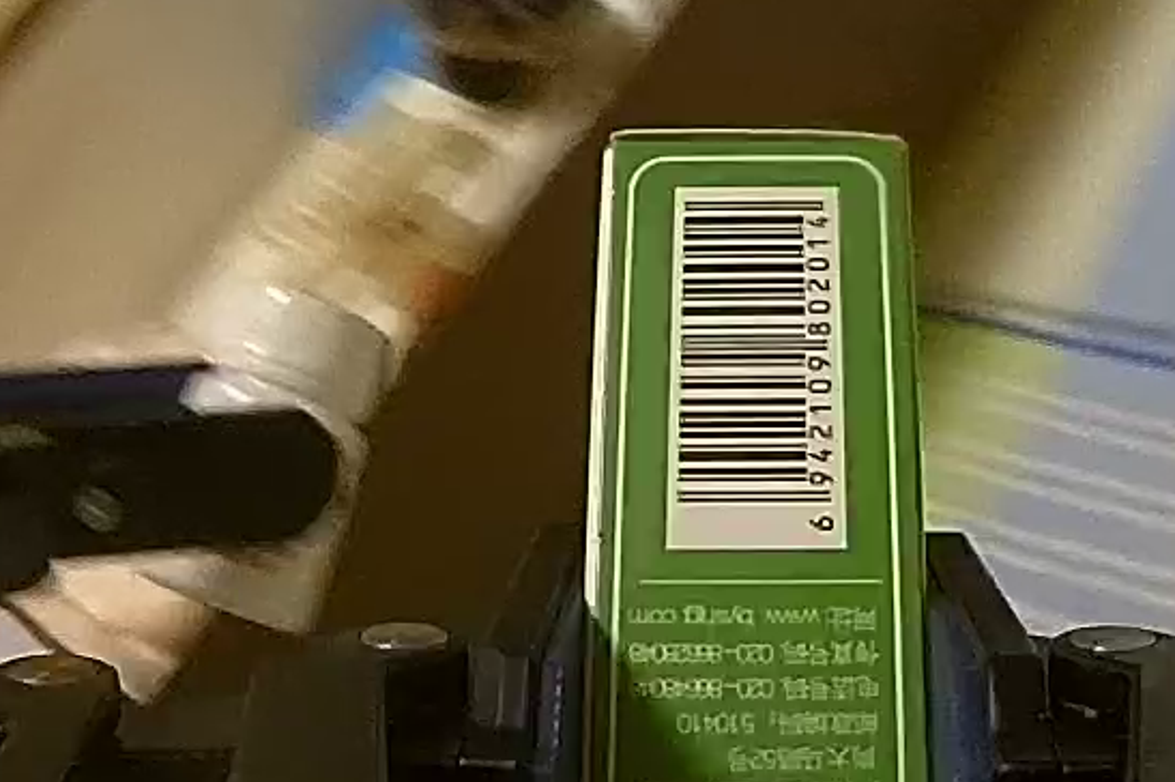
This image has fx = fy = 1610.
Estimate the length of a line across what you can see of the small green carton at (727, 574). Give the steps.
Physical size: about 2.6 cm
Opposite edges: (589, 574), (922, 574)
Apparent size = 922 - 589 = 333 px
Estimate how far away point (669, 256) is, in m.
0.137
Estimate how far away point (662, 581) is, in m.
0.123
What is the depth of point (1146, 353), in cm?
36.8
